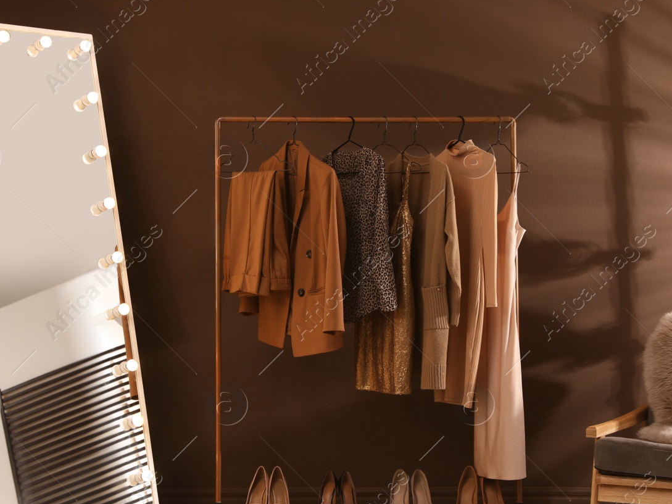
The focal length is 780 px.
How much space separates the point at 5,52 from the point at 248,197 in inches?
44.6

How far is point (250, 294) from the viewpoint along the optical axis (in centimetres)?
305

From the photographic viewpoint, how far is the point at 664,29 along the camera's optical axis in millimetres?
3506

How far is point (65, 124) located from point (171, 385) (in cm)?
121

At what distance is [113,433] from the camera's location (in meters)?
3.12

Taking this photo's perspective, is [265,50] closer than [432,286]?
No

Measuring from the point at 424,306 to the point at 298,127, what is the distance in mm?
1090

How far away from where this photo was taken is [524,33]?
353cm

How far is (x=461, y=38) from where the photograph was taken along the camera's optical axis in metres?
3.54

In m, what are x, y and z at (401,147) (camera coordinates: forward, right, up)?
(3.52, 0.29, 0.47)

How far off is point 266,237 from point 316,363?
0.76 meters

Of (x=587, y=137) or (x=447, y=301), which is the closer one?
(x=447, y=301)

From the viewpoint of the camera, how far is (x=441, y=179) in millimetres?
3014

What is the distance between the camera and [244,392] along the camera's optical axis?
11.4ft

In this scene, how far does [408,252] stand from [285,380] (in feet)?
2.94

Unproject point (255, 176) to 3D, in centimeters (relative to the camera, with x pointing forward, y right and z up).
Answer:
(309, -32, 29)

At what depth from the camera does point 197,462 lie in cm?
347

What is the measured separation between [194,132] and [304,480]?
1630 millimetres

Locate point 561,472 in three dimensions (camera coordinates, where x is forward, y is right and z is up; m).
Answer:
(3.40, 1.00, -0.97)

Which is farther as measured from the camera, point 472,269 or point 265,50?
point 265,50

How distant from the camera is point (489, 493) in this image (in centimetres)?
308
